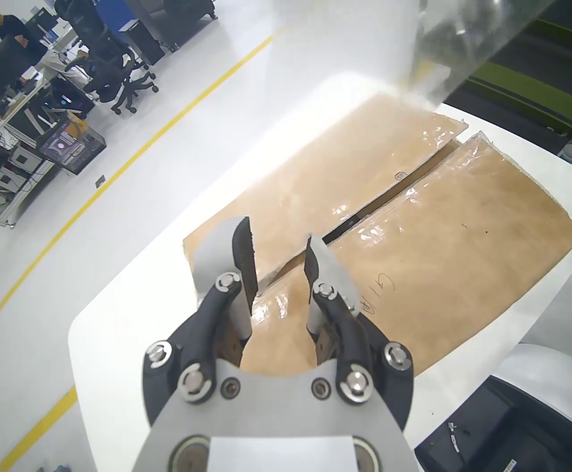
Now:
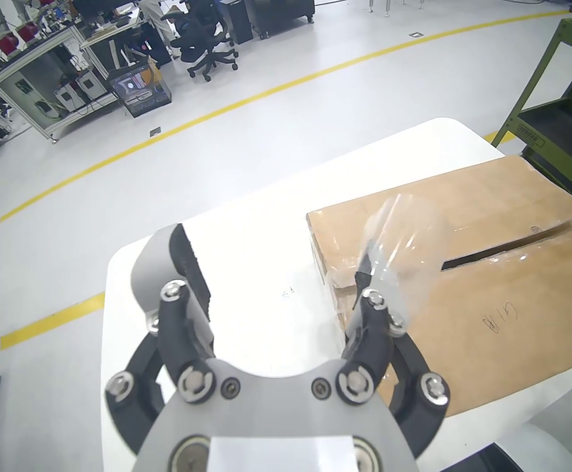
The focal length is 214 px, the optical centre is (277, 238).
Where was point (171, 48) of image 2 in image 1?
[89, 93]
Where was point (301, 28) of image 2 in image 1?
[208, 27]
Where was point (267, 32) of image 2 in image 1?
[175, 44]
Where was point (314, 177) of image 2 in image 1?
[227, 183]
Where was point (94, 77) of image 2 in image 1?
[25, 150]
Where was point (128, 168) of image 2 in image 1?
[87, 227]
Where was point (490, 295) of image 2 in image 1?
[359, 272]
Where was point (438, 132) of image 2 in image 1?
[334, 92]
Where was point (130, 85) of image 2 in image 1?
[60, 145]
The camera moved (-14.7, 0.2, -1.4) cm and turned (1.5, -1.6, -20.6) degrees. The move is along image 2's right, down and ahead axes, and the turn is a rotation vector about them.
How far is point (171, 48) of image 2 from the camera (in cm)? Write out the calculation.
Match in image 1: (89, 93)
Lens distortion: too large to triangulate
Depth by eye ≈ 299.4 cm
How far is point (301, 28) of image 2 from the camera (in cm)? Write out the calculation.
Match in image 1: (208, 27)
Lens distortion: too large to triangulate
Depth by eye ≈ 274.3 cm
